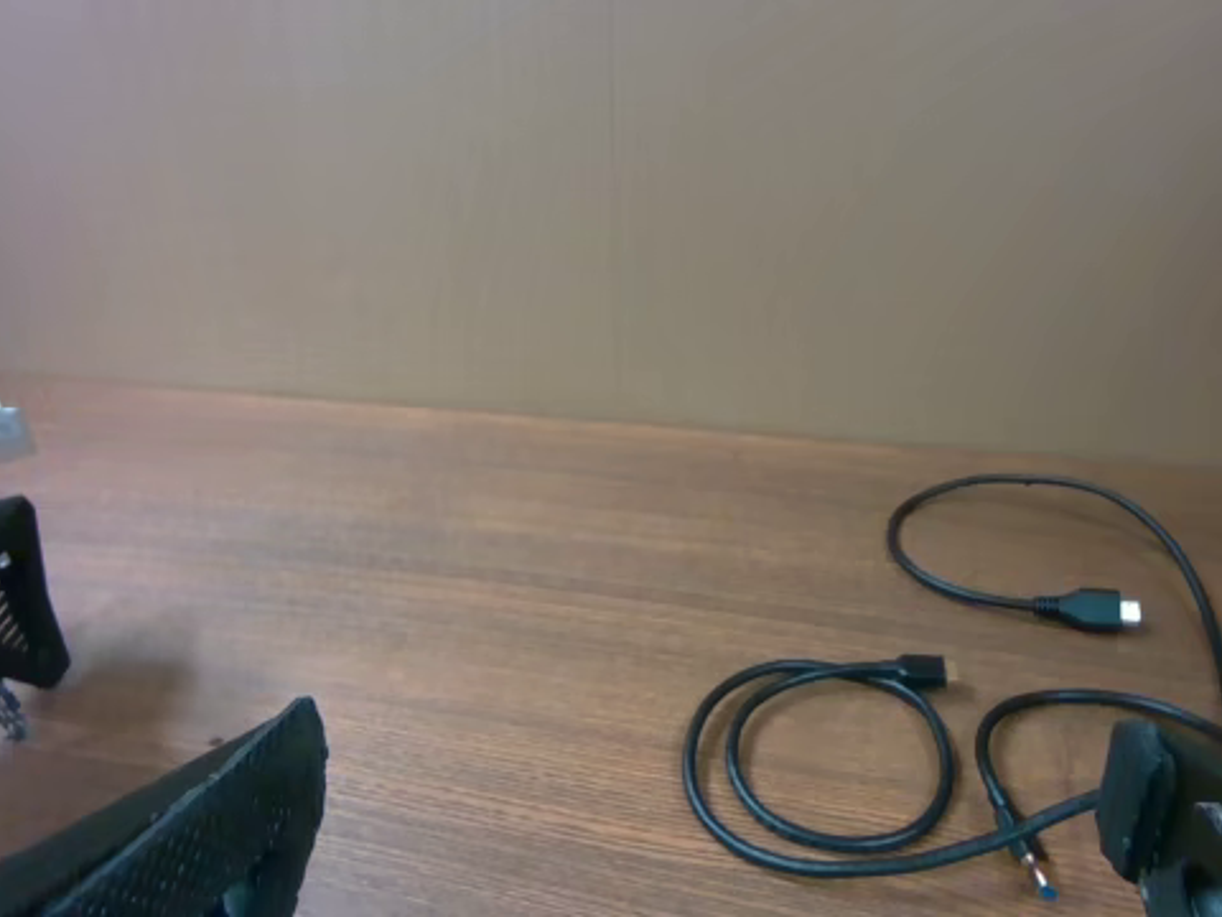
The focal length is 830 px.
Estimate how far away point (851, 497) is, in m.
0.549
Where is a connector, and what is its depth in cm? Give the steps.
Pixel: (1093, 610)
Opposite edges: (1034, 610), (1139, 610)
Size in pixels = 1139 − 1034 = 105 px
Actual size ≈ 5.1 cm
Depth = focal length × actual size / size in pixels = 830 × 5.1 / 105 = 40.3 cm
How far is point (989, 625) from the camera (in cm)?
42.3
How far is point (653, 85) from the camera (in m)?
0.552
